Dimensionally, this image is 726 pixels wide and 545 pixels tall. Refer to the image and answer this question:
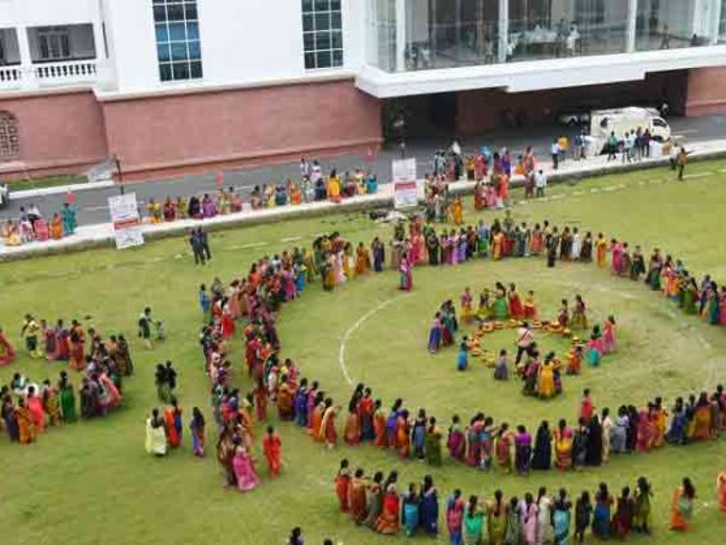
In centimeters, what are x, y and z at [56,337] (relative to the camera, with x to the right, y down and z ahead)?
(-736, 155, 2437)

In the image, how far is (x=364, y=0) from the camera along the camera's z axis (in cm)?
4113

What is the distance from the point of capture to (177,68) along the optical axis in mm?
39930

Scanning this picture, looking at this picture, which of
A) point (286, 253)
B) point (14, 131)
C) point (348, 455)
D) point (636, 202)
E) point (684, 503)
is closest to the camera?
point (684, 503)

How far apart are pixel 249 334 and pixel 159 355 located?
286 cm

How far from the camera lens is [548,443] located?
1836cm

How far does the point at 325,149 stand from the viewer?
1673 inches

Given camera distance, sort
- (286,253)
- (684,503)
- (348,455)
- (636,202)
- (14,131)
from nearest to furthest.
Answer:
(684,503)
(348,455)
(286,253)
(636,202)
(14,131)

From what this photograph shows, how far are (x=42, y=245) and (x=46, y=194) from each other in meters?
6.72

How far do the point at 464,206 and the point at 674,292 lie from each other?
1079cm

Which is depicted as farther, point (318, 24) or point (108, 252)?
point (318, 24)

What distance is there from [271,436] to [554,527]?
5426 millimetres

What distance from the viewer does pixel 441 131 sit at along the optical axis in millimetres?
46114

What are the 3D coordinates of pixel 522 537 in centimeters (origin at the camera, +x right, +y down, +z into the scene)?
(259, 431, 1646)

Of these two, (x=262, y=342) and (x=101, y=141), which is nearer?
(x=262, y=342)

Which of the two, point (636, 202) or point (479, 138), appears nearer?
point (636, 202)

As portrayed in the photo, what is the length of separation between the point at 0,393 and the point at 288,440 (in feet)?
20.3

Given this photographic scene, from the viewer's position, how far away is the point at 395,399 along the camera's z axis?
845 inches

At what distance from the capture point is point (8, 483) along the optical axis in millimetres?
18975

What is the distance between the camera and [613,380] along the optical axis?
861 inches

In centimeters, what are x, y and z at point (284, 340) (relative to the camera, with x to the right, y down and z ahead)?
(-192, 168, 2485)

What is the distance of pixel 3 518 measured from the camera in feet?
58.3

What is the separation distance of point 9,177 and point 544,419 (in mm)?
27748
